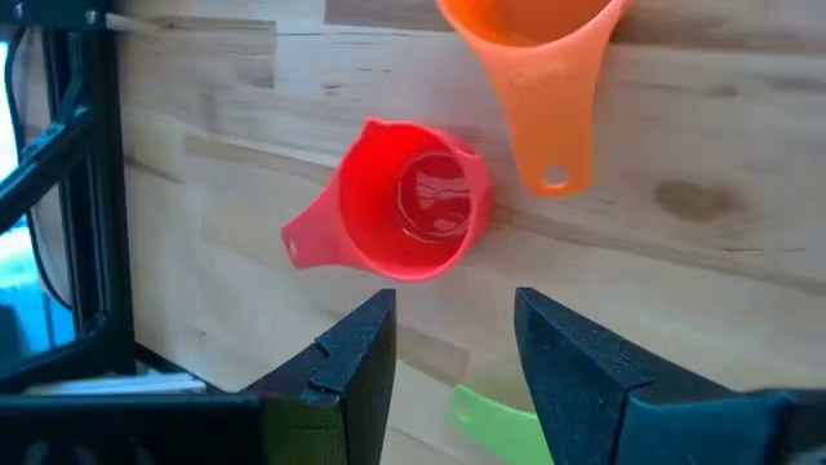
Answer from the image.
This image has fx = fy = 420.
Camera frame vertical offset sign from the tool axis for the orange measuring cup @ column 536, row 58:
Up
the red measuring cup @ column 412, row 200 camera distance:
25.6 centimetres
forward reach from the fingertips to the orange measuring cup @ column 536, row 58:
7.8 centimetres
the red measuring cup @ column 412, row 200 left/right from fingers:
Left by 1.6 centimetres
